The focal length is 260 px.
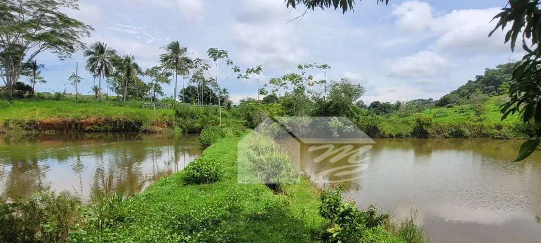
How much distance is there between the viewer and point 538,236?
4979 millimetres

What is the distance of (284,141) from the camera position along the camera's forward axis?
1915cm

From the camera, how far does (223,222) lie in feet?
14.7

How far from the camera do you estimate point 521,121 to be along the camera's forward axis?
1189 mm

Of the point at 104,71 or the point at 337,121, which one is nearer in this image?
the point at 337,121

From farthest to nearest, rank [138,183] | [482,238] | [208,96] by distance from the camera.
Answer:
[208,96] → [138,183] → [482,238]

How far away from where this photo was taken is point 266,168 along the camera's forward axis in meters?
7.17

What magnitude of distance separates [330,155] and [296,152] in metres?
2.20

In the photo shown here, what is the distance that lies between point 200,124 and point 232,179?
57.3 ft

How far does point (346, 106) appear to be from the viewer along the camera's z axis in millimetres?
22862

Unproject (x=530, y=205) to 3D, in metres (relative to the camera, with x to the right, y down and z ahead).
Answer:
(7.26, 2.35, 6.71)

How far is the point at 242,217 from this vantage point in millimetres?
4791

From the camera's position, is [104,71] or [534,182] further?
[104,71]

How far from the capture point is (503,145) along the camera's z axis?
19.7m

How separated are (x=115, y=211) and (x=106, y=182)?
445cm

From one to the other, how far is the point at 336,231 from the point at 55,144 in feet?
62.1

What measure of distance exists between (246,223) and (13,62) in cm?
3559

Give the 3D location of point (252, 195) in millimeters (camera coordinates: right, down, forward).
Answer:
(-383, 1731, 6058)

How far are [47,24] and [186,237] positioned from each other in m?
33.0

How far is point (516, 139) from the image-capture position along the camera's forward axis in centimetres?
2253

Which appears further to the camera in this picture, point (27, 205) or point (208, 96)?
point (208, 96)

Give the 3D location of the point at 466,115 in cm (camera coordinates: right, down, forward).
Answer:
(2290, -66, 2885)

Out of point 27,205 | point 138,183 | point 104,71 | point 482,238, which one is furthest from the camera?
point 104,71
